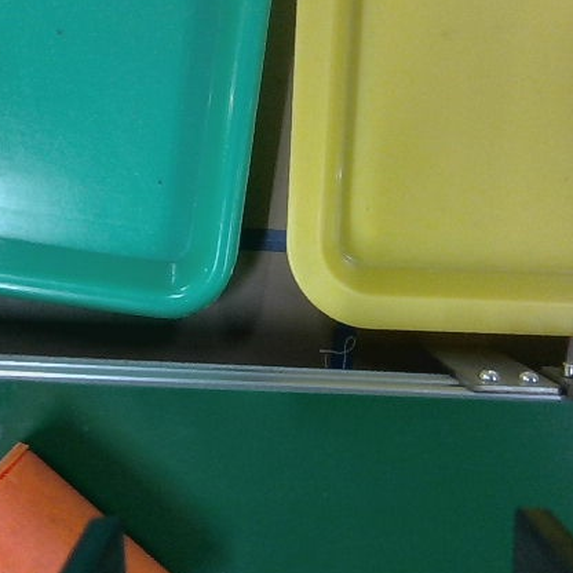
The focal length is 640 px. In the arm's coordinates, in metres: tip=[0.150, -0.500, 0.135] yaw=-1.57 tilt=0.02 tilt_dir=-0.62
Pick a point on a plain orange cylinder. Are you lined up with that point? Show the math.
Plain orange cylinder: pixel (6, 543)
Spot straight below the gripper: (298, 440)
Offset right in the picture ≈ -0.095 m
Offset up in the picture ≈ -0.023 m
Picture right, in the arm's axes = (cos(yaw), sin(yaw)) = (cos(-1.57), sin(-1.57)) = (0.001, -1.000)
Picture up, in the arm's axes = (-sin(yaw), cos(yaw)) = (1.000, 0.001)
Move = offset right × picture right + offset up × picture up = -0.095 × (0.001, -1.000) + (-0.023) × (1.000, 0.001) = (-0.023, 0.095) m
Goal = tip + move = (0.150, -0.500) + (-0.023, 0.095) = (0.127, -0.405) m
Distance to move = √((-0.023)² + 0.095²) = 0.098 m
Lined up (within 0.02 m)? 0.098 ≥ 0.02, so no
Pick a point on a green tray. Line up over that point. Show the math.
Green tray: pixel (39, 127)
Spot straight below the gripper: (298, 440)
Offset right in the picture ≈ -0.106 m
Offset up in the picture ≈ 0.121 m
Picture right, in the arm's axes = (cos(yaw), sin(yaw)) = (cos(-1.57), sin(-1.57)) = (0.001, -1.000)
Picture up, in the arm's axes = (-sin(yaw), cos(yaw)) = (1.000, 0.001)
Move = offset right × picture right + offset up × picture up = -0.106 × (0.001, -1.000) + 0.121 × (1.000, 0.001) = (0.121, 0.106) m
Goal = tip + move = (0.150, -0.500) + (0.121, 0.106) = (0.271, -0.394) m
Distance to move = √(0.121² + 0.106²) = 0.161 m
Lined up before moving (within 0.02 m)? 0.161 ≥ 0.02, so no
